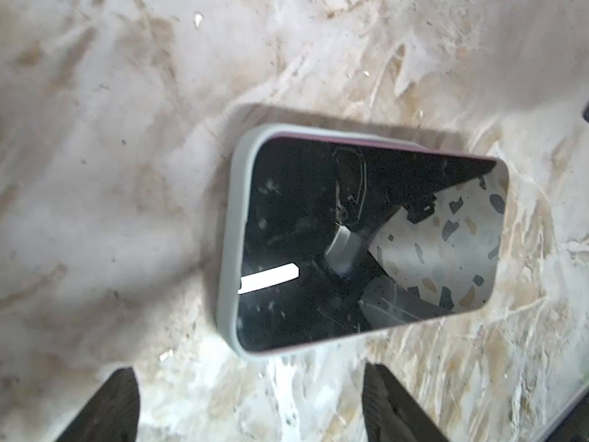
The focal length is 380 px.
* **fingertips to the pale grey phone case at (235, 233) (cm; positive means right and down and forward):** [0, -2, 4]
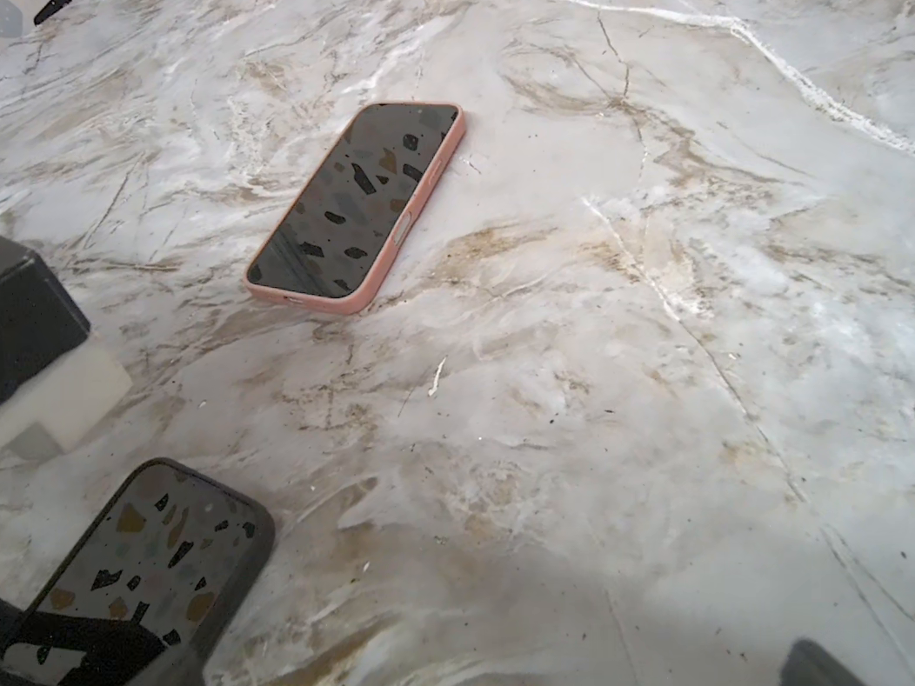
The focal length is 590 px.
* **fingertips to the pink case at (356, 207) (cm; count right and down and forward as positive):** [-7, -1, 25]
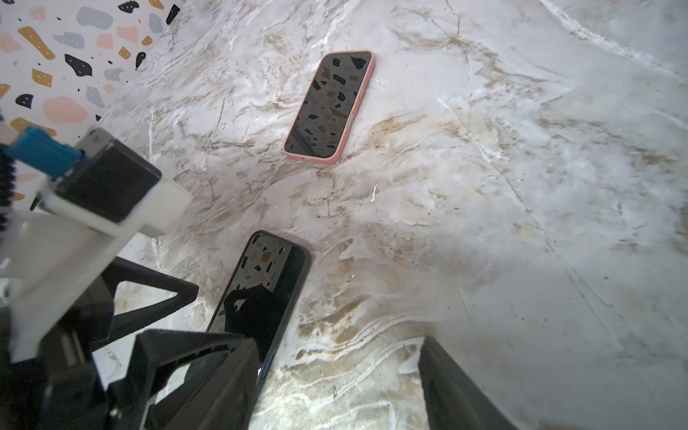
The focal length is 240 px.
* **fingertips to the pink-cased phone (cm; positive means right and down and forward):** [-1, -6, 24]
